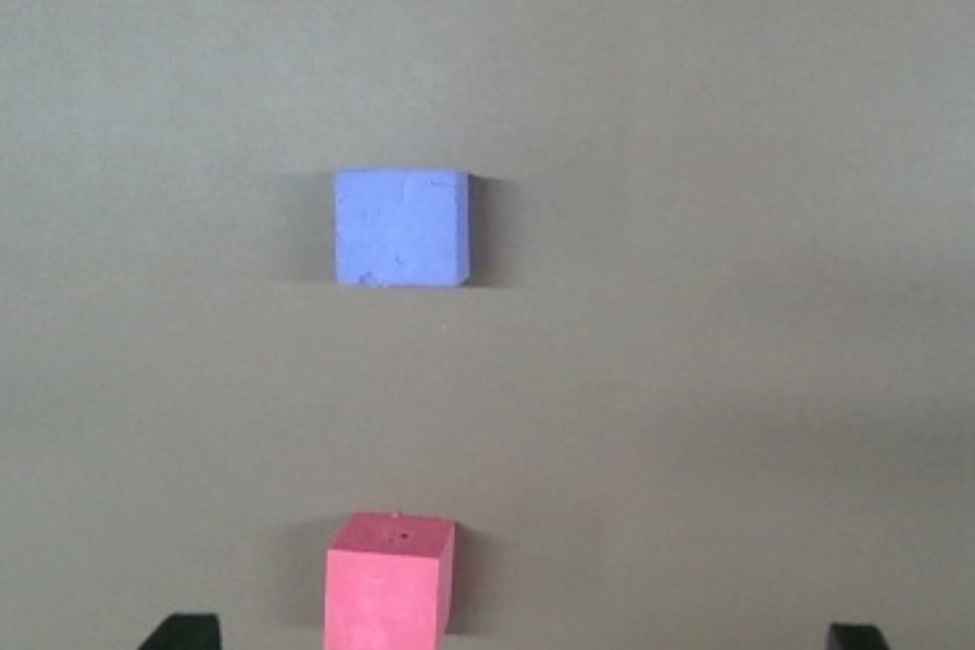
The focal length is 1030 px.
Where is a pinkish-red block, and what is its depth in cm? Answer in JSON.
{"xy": [389, 561], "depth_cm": 54.0}
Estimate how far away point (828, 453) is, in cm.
59.2
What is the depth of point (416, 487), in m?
0.595
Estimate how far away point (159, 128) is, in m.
0.573
